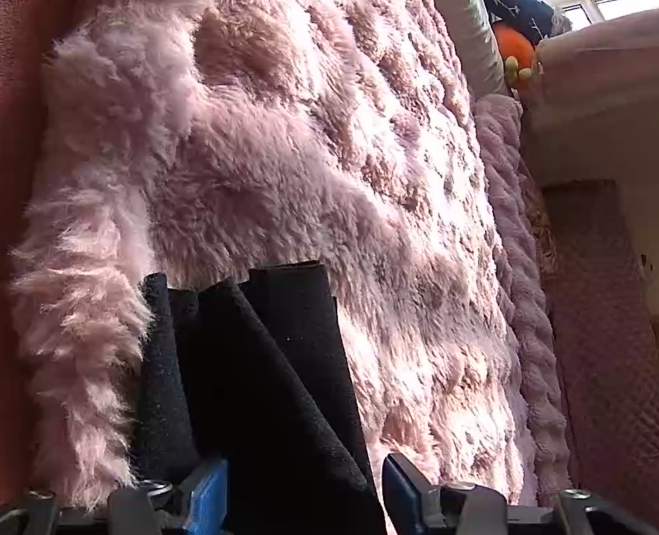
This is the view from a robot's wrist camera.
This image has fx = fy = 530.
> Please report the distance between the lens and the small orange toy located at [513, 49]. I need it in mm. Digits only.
1533
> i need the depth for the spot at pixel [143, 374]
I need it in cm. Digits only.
11.9
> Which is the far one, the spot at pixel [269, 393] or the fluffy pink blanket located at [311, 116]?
fluffy pink blanket located at [311, 116]
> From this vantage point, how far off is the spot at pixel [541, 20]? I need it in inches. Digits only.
60.5
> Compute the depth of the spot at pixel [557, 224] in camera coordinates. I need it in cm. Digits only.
218.9
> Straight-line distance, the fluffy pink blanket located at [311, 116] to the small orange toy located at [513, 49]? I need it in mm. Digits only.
1556
